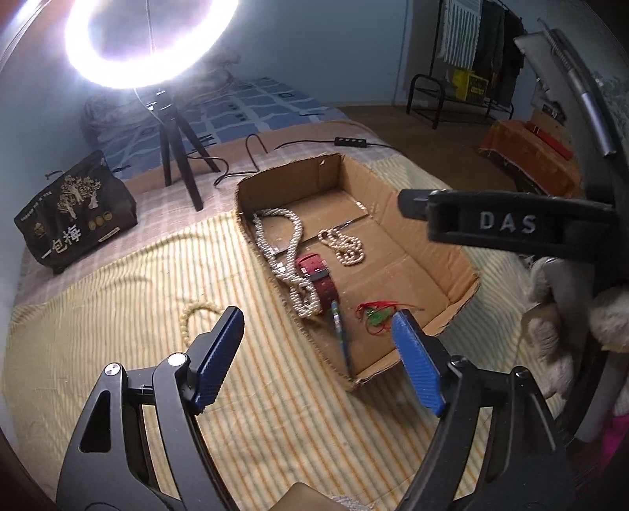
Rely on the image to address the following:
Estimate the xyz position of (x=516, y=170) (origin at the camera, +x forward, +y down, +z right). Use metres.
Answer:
(1.072, -0.489, 1.264)

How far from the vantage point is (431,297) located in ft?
0.808

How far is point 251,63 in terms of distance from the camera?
3.869 ft

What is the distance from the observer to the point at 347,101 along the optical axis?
167.7cm

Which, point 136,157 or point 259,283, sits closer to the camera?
point 259,283

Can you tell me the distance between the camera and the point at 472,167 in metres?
1.151

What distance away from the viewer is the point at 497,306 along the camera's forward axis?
0.238 metres

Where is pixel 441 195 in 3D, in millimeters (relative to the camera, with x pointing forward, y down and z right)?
(78, -19, 46)

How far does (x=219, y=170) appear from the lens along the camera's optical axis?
0.429 m

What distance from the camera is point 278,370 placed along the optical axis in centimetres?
20.3

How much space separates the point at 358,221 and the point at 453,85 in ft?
6.533

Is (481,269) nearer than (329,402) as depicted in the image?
No

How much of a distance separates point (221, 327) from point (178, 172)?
1.502ft

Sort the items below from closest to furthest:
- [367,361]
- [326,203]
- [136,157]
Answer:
1. [367,361]
2. [326,203]
3. [136,157]

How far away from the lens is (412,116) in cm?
165.3

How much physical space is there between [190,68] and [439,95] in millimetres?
1624

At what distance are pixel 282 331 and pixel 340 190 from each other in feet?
0.747

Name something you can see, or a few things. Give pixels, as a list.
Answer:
- bead bracelet (192,314)
- long pearl rope (281,251)
